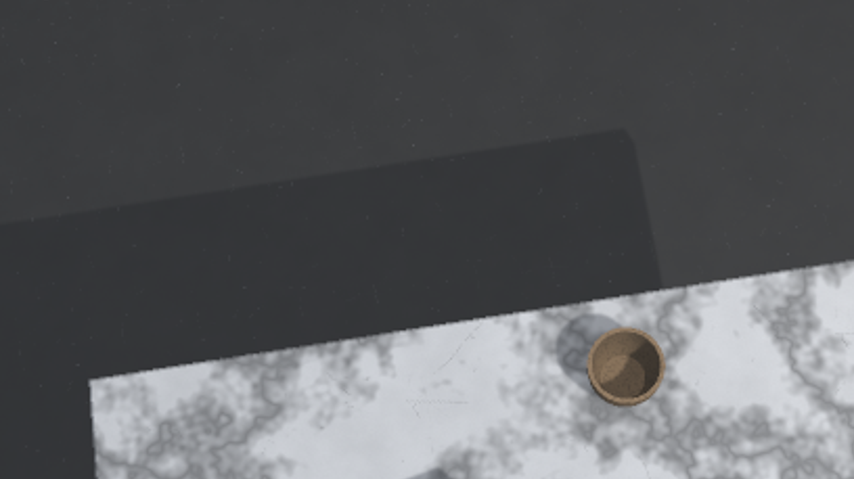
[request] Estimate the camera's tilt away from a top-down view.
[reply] 19°
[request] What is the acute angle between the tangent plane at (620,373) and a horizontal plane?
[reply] 0°
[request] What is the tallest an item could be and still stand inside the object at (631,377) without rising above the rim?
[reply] 37 millimeters
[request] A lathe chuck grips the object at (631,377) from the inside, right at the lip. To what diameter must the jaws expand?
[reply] 43 millimeters
